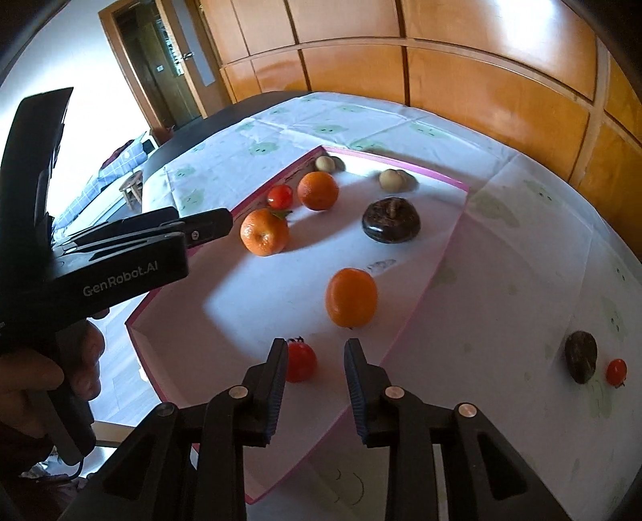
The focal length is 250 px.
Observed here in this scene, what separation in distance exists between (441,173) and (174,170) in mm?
498

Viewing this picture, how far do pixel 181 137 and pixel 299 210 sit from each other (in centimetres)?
66.1

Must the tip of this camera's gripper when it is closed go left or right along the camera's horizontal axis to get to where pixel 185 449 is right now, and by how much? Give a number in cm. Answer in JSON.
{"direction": "left", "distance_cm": 4.4}

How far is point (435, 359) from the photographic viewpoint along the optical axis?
0.147m

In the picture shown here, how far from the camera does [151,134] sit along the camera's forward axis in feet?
4.946

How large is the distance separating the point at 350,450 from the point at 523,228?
26.3 centimetres

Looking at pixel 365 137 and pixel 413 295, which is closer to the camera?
pixel 413 295

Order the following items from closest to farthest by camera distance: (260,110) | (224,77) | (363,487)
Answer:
(363,487) → (260,110) → (224,77)

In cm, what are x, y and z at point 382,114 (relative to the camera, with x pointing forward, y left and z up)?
(37.4, -12.4, 30.9)

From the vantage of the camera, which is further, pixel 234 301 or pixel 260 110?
pixel 260 110

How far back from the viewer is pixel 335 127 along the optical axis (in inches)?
14.43

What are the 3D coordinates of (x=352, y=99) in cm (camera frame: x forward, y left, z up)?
(45.5, -8.6, 41.6)

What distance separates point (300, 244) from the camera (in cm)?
22.2

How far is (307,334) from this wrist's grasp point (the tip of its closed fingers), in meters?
0.045

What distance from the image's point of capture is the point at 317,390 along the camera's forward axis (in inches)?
5.90

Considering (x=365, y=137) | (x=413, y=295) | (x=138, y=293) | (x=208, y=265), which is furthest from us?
(x=365, y=137)

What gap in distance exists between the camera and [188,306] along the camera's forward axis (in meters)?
0.207

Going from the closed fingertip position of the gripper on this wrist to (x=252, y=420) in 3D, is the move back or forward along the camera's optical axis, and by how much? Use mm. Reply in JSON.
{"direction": "back", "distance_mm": 61}

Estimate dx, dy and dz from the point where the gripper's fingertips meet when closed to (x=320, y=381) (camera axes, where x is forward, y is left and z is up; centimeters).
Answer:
(2.4, -0.2, -3.1)

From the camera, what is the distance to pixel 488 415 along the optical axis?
11.7cm

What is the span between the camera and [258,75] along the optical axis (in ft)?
2.477

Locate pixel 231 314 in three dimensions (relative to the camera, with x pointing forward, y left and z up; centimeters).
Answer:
(19.4, 6.9, -2.9)

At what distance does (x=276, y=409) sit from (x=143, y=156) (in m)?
2.207

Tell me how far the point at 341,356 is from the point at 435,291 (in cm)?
8.7

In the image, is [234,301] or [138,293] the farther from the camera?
[234,301]

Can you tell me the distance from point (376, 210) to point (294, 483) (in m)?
0.213

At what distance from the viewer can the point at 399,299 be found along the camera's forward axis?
17.4 cm
